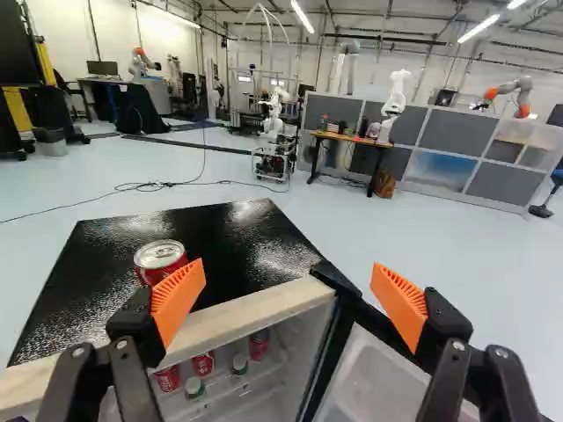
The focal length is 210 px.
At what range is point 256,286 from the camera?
369mm

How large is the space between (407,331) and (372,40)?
9033 mm

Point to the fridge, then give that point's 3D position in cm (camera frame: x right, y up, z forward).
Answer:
(238, 238), at (-11.9, -4.1, 48.3)

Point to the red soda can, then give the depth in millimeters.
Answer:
(160, 258), 330 millimeters

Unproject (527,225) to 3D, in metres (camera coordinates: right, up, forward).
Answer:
(3.288, -0.061, 2.867)

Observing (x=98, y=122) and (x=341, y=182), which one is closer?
(x=341, y=182)

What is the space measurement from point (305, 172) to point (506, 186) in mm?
2980

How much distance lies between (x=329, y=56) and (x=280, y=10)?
209.0cm

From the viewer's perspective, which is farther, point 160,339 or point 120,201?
point 120,201

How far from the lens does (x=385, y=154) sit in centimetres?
333.9

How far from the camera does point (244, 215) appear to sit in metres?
0.569

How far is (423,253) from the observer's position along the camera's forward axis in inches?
77.44

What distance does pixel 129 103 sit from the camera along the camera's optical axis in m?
4.381

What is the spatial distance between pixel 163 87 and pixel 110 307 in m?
8.447

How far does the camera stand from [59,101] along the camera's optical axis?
302.6cm

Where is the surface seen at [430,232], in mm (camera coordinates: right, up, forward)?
(1553, -129, 2351)

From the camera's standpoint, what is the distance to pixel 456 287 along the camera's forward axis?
1628 millimetres

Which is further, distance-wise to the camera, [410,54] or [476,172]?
[410,54]

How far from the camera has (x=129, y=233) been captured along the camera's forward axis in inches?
18.37
